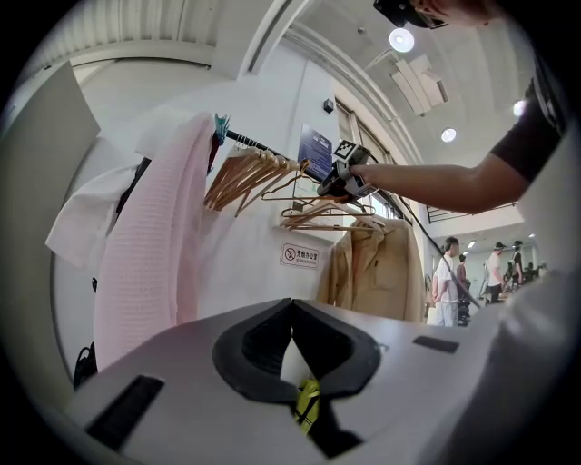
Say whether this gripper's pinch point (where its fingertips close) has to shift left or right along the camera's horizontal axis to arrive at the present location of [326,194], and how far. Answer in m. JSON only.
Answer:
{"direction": "right", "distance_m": 0.105}

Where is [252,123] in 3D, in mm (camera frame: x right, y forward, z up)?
(-238, 702, 680)

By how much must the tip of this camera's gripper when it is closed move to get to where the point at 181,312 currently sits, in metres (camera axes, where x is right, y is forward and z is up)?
(-0.212, 0.082, -0.096)

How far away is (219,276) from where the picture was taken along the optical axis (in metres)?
0.529

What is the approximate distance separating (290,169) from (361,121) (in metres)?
4.501

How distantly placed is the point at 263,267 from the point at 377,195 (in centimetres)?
251.2

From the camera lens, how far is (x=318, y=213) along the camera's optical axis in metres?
0.633

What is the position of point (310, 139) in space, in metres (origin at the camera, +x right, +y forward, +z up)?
(0.149, 0.915, 0.704)

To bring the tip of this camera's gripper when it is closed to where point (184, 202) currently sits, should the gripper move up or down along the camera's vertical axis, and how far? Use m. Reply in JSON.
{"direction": "up", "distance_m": 0.088}

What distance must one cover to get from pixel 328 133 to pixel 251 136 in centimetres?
77.2

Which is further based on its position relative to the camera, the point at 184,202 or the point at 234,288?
the point at 234,288

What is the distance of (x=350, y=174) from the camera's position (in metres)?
0.331

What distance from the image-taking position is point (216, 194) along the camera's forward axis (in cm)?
42.3

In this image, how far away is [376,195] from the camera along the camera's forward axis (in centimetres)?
223.5

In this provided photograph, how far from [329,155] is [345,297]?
3.311ft

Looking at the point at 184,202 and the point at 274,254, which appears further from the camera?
the point at 274,254

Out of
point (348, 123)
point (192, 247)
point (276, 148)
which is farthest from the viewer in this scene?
point (348, 123)

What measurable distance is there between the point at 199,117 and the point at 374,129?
486.0 centimetres

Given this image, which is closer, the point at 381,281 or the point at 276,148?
the point at 381,281

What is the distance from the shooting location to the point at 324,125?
108.0 cm

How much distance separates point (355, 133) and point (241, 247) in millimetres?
3230

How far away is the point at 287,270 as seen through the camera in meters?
0.701

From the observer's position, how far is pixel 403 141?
319.4 cm

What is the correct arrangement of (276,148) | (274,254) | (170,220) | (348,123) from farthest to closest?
(348,123), (276,148), (274,254), (170,220)

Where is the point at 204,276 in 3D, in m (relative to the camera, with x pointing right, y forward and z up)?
(-0.356, 0.497, -0.183)

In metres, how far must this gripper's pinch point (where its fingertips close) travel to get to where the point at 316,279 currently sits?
0.731

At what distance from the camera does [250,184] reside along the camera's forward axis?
1.039ft
